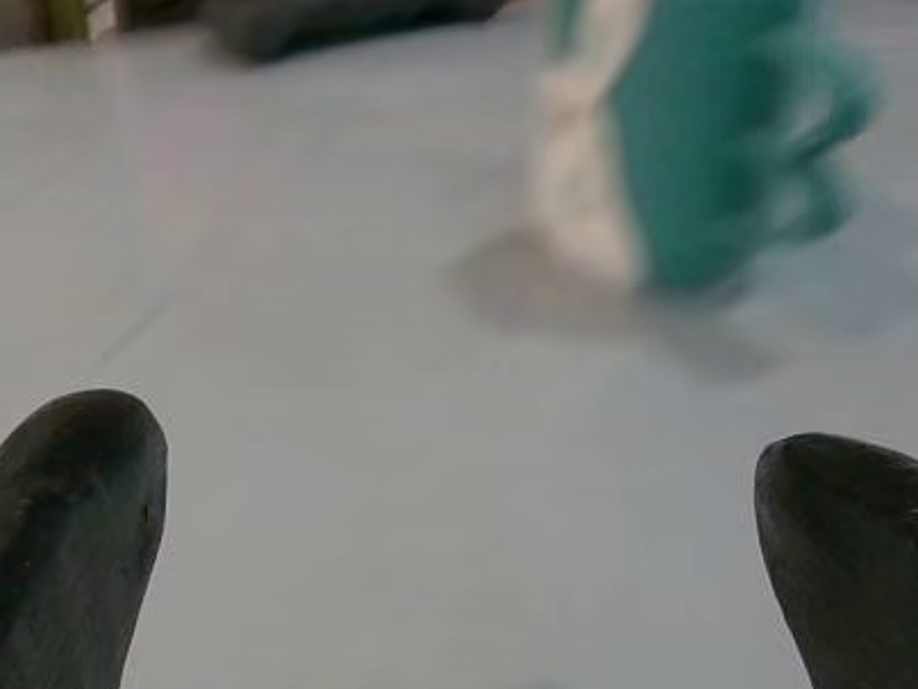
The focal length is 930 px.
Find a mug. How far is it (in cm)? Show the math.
Position in the image: (698, 94)
Opposite edges: (544, 103), (867, 123)
Size in the image = √((867 - 544)² + (123 - 103)²) = 324 px
Physical size ≈ 9.1 cm
Depth = focal length × physical size / size in the image = 930 × 9.1 / 324 = 26.1 cm
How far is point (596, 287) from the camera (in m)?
0.301
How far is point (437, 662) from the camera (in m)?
0.176
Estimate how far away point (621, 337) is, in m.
0.275
